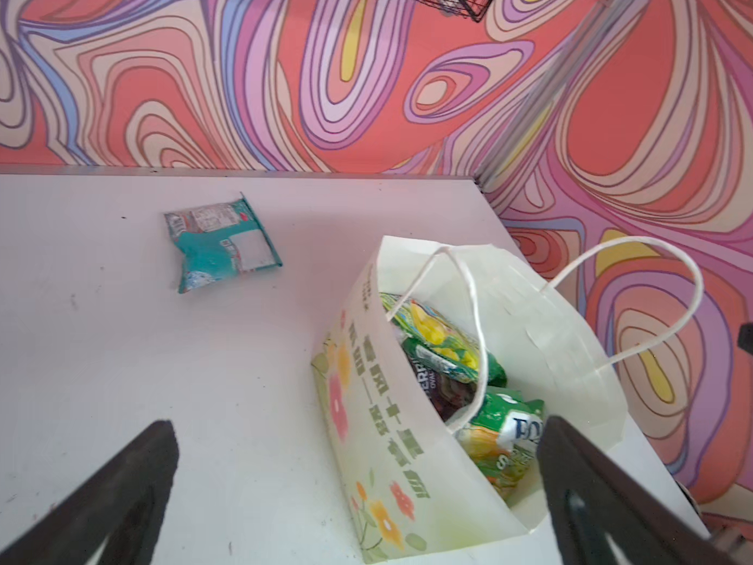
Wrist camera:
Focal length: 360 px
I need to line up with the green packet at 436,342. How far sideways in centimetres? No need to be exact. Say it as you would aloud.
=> Eight centimetres to the right.
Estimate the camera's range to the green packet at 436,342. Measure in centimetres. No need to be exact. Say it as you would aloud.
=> Thirty-five centimetres.
